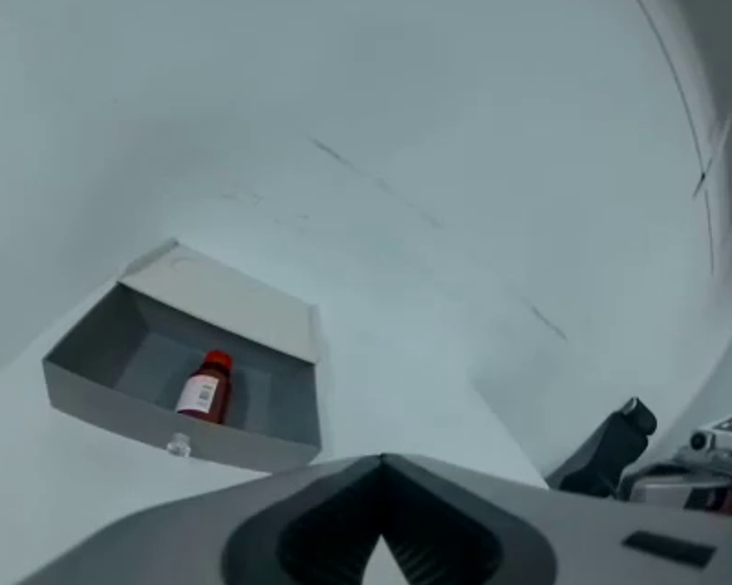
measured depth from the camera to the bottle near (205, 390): 8.0 inches
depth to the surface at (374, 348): 23.9 inches
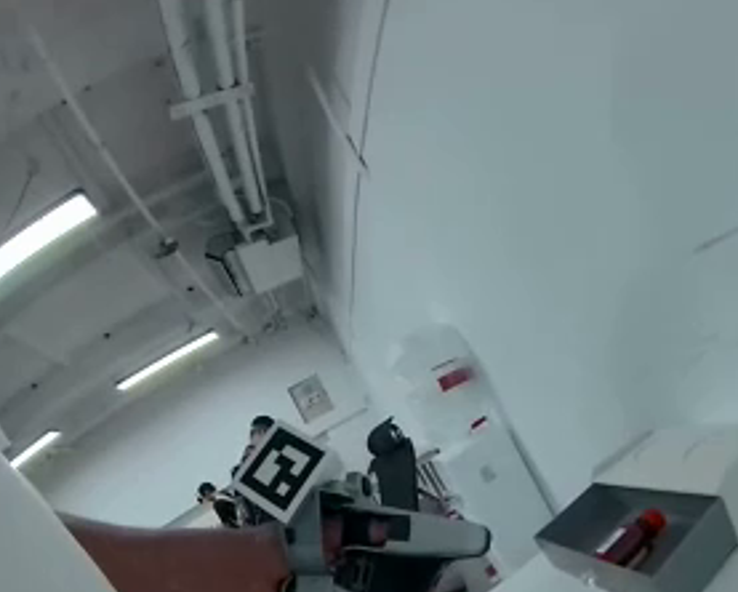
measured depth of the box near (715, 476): 10.2 inches
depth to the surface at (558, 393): 38.2 inches
